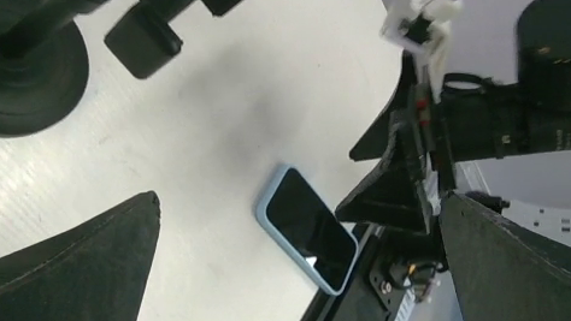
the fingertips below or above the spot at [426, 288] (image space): above
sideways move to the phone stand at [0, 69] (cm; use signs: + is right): -19.4
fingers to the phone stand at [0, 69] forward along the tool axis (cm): 14.9
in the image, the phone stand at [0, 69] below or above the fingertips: above
